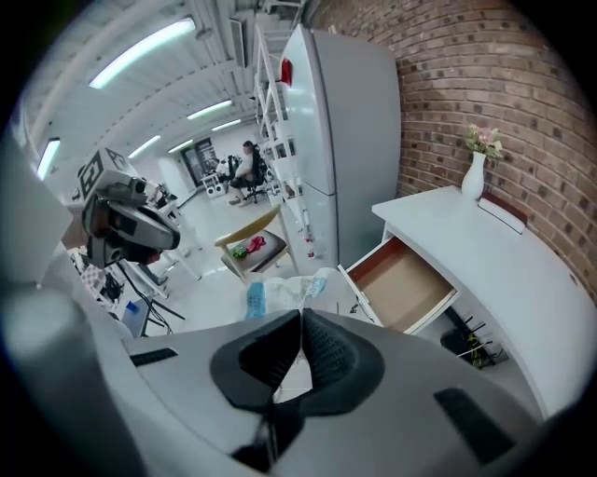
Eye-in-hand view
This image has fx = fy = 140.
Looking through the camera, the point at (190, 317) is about 41 inches away.
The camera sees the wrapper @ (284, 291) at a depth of 5 inches.
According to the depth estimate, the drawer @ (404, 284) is 18 inches from the camera.
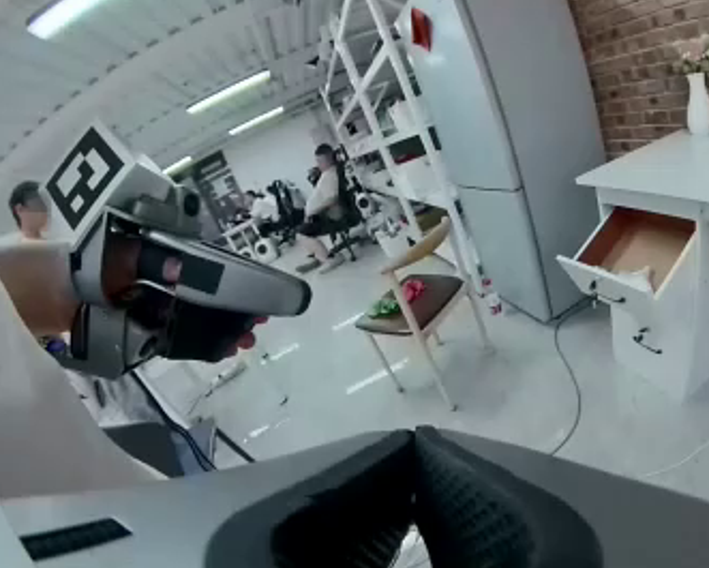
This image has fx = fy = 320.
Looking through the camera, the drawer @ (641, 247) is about 29 inches away.
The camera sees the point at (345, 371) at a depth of 75 inches.
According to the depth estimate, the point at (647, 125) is 37 inches from the camera.
